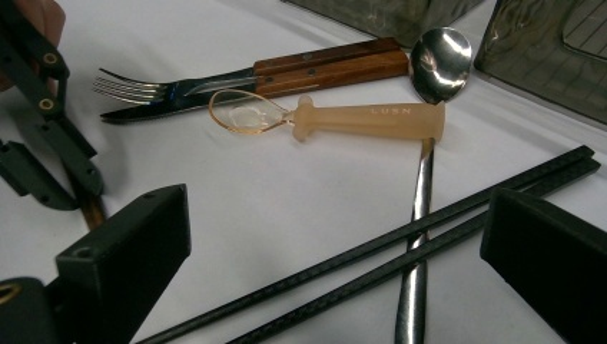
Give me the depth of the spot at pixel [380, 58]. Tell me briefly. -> Around 19.6 cm.
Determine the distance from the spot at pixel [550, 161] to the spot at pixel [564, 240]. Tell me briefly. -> Close to 10.6 cm.
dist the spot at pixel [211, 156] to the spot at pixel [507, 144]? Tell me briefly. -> Around 15.8 cm.
